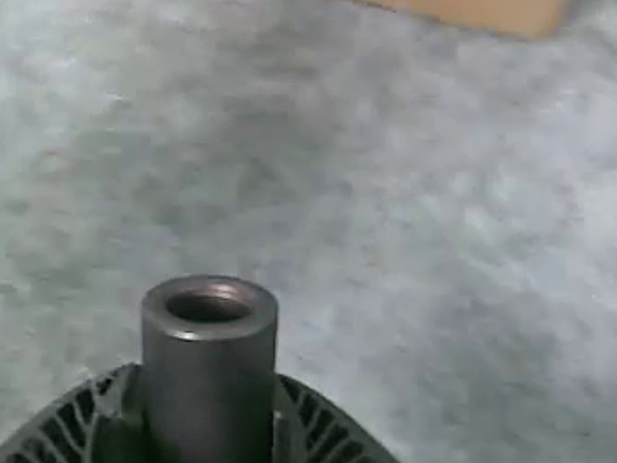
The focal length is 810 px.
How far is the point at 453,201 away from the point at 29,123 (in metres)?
0.133

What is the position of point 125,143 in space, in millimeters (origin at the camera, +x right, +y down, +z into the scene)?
(-56, -27, 250)

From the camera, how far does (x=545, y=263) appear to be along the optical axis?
228 millimetres

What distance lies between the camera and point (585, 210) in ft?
0.765

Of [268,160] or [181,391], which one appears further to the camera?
[268,160]

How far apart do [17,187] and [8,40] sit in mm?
54

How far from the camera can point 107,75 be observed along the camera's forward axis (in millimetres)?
259

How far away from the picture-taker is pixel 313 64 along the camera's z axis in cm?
25.6

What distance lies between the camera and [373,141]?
0.803ft

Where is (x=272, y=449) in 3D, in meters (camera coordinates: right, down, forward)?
(-0.005, 0.033, 0.121)

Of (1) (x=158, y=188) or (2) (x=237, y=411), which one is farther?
(1) (x=158, y=188)

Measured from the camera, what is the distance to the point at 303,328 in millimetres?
226

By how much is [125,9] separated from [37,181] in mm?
66

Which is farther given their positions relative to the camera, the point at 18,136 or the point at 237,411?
the point at 18,136

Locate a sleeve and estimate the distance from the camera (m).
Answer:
(207, 404), 0.110 m

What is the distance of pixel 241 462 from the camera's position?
11.6 centimetres

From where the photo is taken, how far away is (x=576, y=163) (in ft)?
0.782

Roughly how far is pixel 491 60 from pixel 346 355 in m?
0.101
